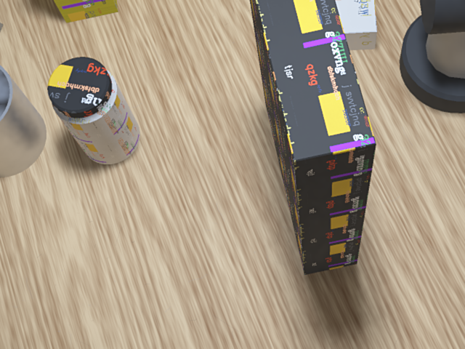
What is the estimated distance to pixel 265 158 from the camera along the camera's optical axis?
794 mm

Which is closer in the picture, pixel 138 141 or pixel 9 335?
pixel 9 335

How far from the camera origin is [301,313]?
72.9 centimetres

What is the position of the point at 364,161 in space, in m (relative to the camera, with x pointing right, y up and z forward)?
(0.087, 0.008, 0.497)

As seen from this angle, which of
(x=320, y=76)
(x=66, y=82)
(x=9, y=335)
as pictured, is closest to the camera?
(x=320, y=76)

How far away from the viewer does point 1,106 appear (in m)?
0.85

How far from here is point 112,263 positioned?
2.525 ft

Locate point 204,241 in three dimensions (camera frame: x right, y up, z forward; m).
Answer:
(-0.028, -0.068, 0.767)

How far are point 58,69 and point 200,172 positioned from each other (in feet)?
0.60

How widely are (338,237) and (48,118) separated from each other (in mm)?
373

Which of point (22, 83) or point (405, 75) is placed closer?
point (405, 75)

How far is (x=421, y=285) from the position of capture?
72.7cm

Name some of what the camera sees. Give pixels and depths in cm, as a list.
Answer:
- box (316, 126): 48.2 cm

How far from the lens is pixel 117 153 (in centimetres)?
78.6

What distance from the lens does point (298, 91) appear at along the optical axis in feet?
1.62

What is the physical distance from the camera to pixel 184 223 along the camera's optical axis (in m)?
0.78

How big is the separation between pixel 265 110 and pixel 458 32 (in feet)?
0.72

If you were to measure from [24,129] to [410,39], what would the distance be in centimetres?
41.1
